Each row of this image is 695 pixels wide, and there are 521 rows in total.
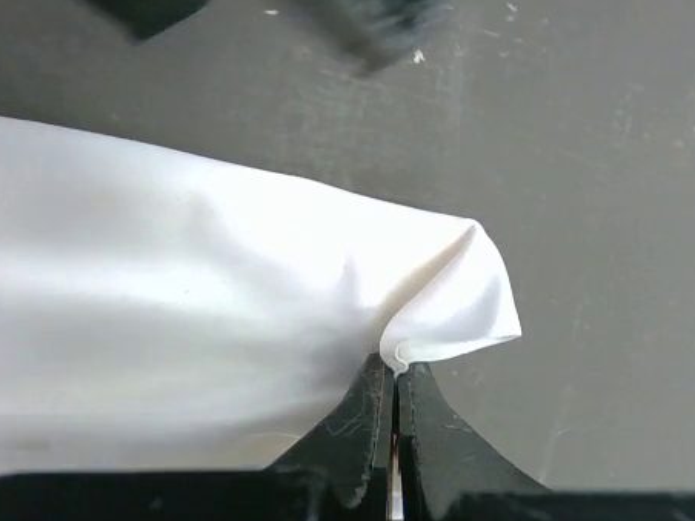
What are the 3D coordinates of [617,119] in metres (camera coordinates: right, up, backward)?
(0.077, 0.040, -0.167)

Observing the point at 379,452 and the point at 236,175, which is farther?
the point at 236,175

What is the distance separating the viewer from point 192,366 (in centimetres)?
13.8

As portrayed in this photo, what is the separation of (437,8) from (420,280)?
6.7 cm

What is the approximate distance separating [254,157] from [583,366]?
0.365ft

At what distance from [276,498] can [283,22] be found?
126 mm

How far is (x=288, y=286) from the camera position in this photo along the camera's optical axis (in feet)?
0.459

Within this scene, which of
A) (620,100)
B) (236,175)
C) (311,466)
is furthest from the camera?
(620,100)

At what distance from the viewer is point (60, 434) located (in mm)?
133

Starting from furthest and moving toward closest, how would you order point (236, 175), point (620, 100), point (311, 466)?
1. point (620, 100)
2. point (236, 175)
3. point (311, 466)

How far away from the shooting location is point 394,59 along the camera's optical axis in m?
0.147

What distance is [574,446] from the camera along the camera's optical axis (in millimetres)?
175

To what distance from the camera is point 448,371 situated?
0.526 feet

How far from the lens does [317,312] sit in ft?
0.469

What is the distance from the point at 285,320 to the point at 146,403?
1.41 inches

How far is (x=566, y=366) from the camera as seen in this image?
0.171 meters

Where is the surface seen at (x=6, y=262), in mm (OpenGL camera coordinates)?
(-69, 0, -126)

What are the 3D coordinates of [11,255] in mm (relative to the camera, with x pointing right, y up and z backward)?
(-68, 1, -126)

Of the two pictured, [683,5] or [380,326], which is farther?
[683,5]

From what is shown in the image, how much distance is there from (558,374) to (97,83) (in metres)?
0.139

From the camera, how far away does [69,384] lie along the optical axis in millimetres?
133

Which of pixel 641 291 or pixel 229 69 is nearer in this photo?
pixel 229 69

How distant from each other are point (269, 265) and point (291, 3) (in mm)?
59
